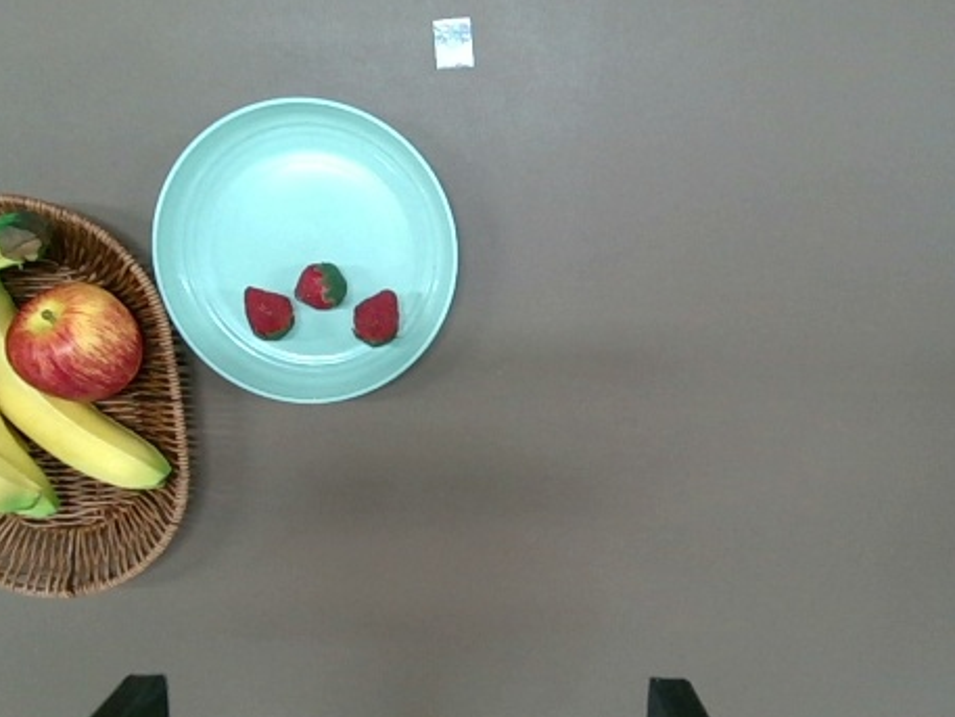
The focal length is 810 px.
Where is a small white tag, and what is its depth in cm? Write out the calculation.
Pixel: (452, 40)
Opposite edges: (453, 17), (453, 70)
Size in pixels = 70 - 17 = 53 px
True size ≈ 3.2 cm
Distance = focal length × true size / size in pixels = 810 × 3.2 / 53 = 48.9 cm
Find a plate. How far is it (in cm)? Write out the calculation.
Pixel: (289, 172)
Opposite edges: (151, 251), (458, 251)
Size in pixels = 458 - 151 = 307 px
True size ≈ 20.1 cm
Distance = focal length × true size / size in pixels = 810 × 20.1 / 307 = 53.0 cm
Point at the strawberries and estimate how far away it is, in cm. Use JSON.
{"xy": [324, 304], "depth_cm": 53.2}
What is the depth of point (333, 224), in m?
0.54
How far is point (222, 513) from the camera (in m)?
0.60
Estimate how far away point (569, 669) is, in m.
0.64
